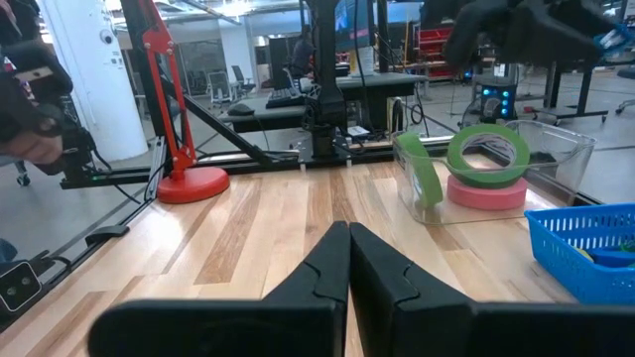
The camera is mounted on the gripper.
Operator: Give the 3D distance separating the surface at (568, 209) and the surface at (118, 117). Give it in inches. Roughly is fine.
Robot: 150 in
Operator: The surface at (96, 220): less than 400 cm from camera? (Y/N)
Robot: Y
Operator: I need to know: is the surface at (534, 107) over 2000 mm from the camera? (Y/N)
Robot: Y
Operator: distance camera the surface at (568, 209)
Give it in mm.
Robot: 364 mm
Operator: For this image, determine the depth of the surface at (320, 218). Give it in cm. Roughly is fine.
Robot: 52 cm
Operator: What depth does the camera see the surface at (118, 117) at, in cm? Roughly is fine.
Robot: 328 cm
